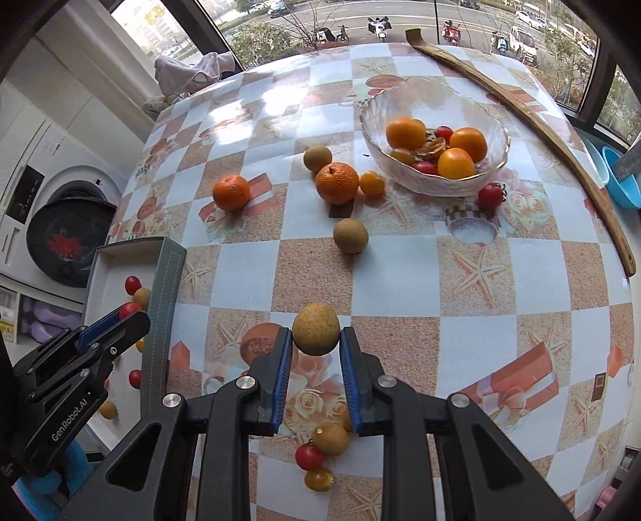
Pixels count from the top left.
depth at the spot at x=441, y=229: 17 cm
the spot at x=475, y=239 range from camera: 16 cm
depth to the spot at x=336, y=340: 12 cm
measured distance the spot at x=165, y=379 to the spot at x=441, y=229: 30 cm
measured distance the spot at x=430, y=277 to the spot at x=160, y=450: 18 cm
